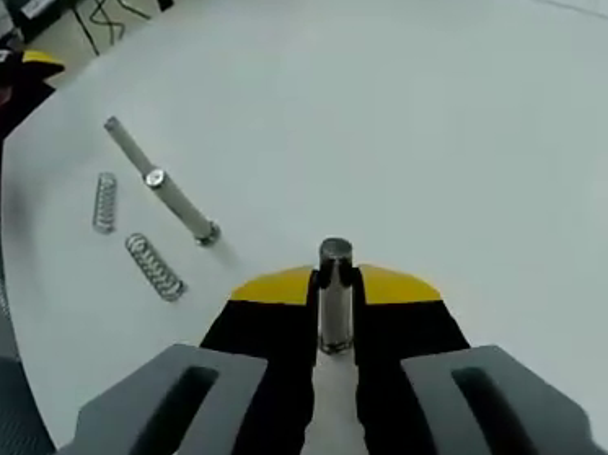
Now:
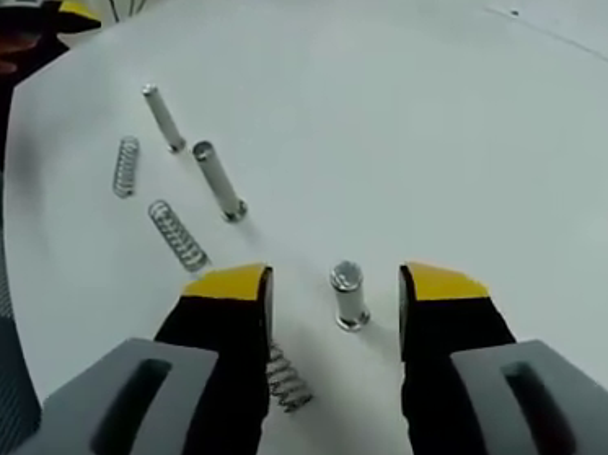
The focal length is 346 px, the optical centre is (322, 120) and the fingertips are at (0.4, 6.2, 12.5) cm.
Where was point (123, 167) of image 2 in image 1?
[102, 204]
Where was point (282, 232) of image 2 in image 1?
[256, 249]
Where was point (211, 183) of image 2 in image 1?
[176, 212]
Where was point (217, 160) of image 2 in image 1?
[173, 186]
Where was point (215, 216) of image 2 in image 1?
[189, 242]
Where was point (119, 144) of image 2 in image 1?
[97, 181]
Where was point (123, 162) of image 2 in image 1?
[102, 199]
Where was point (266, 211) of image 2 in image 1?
[238, 229]
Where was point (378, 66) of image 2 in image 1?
[348, 59]
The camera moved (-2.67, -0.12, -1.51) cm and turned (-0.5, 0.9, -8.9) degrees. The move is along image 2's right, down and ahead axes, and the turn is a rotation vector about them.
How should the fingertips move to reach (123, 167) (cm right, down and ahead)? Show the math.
In image 1: (102, 204)
Lens distortion: too large to triangulate
Depth by eye ≈ 23.5 cm
Right of the camera ≈ -15.5 cm
Down from the camera ≈ 3.6 cm
Offset = (right, down, depth) - fingertips = (-15.5, 3.6, 23.5) - (0.4, 6.2, 12.5) = (-15.9, -2.6, 11.0) cm
Between the fingers? no
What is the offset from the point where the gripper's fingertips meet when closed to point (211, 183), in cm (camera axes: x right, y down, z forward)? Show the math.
In image 1: (176, 212)
Lens distortion: too large to triangulate
Depth by eye ≈ 17.9 cm
Right of the camera ≈ -6.0 cm
Down from the camera ≈ 3.4 cm
Offset = (right, down, depth) - fingertips = (-6.0, 3.4, 17.9) - (0.4, 6.2, 12.5) = (-6.4, -2.8, 5.4) cm
Between the fingers? no
